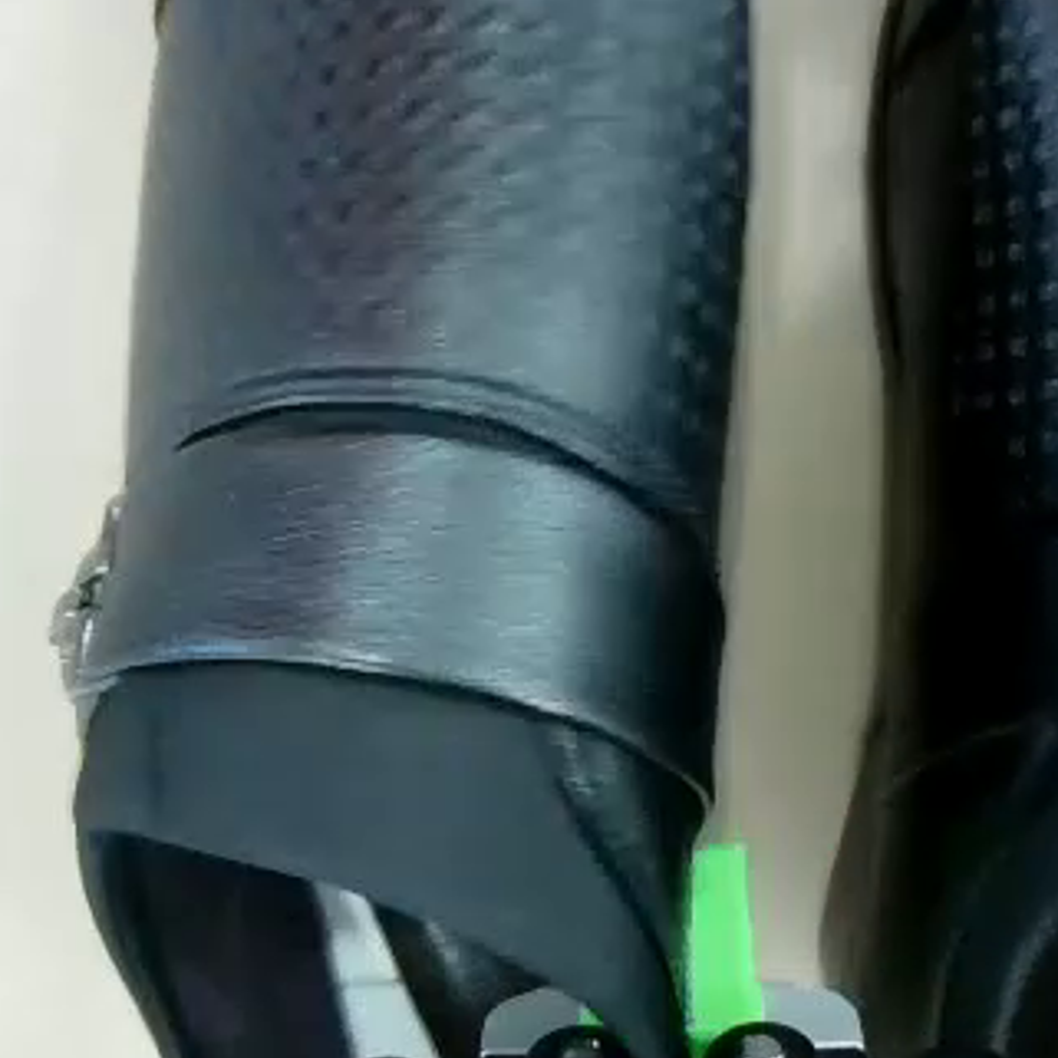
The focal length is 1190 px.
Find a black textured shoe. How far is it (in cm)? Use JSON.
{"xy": [397, 641], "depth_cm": 9.9}
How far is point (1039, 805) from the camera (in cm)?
13.0
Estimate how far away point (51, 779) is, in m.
0.207
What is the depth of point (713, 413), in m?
0.127
